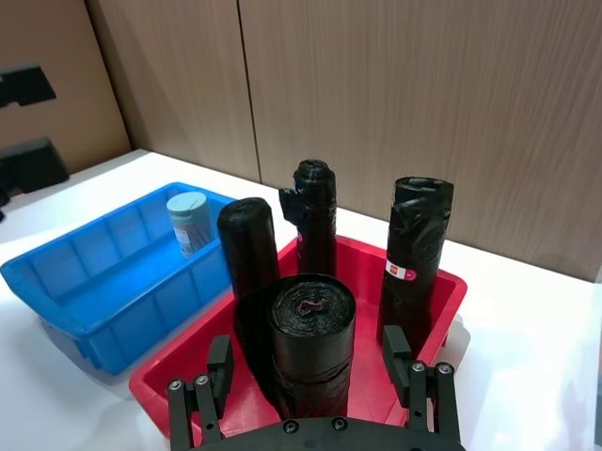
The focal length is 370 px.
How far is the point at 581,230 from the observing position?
0.403 m

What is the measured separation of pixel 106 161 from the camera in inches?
32.52

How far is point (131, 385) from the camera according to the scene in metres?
0.260

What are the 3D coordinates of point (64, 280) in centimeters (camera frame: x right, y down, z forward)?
(-28.2, 6.6, 44.2)

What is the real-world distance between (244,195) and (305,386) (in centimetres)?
48.8

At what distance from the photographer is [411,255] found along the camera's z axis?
0.299 metres

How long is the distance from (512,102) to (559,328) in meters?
0.236

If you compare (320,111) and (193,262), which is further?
(320,111)

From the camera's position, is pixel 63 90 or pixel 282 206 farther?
pixel 63 90

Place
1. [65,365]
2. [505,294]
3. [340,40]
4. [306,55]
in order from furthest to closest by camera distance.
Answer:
[306,55]
[340,40]
[505,294]
[65,365]

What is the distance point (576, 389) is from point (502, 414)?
2.95 inches

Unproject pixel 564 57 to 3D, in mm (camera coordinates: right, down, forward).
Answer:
(248, -157, 342)

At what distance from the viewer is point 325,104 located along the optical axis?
0.522m

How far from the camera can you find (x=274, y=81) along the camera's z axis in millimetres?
555

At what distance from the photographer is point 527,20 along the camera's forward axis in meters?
0.346

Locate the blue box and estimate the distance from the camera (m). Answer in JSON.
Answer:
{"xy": [85, 282], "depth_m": 0.462}

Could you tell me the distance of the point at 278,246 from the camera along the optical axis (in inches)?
20.73

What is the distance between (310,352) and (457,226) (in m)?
0.380
